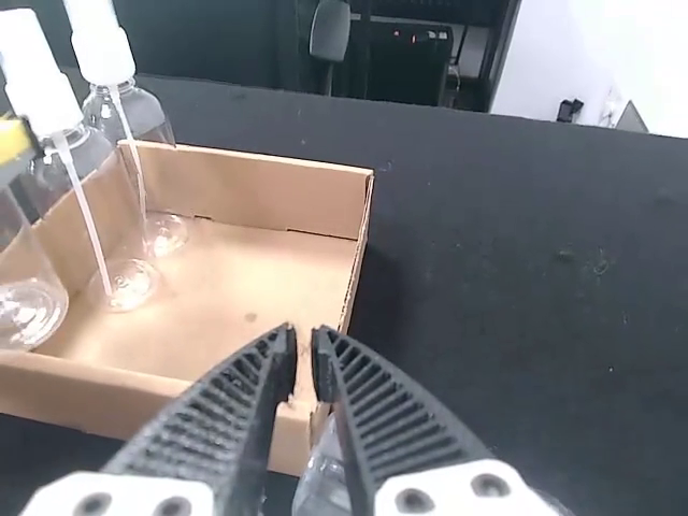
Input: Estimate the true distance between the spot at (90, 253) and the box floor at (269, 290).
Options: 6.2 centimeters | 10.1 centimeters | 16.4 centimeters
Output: 10.1 centimeters
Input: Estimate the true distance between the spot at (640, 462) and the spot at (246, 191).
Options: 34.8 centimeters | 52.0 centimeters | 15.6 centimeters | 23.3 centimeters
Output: 23.3 centimeters
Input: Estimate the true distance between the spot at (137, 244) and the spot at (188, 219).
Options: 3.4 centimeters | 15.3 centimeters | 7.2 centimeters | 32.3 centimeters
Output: 3.4 centimeters
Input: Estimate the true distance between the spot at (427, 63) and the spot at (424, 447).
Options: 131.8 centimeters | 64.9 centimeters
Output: 131.8 centimeters
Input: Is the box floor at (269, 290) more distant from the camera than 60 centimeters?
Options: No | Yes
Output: No
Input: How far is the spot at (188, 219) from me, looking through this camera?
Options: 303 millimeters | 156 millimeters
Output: 303 millimeters
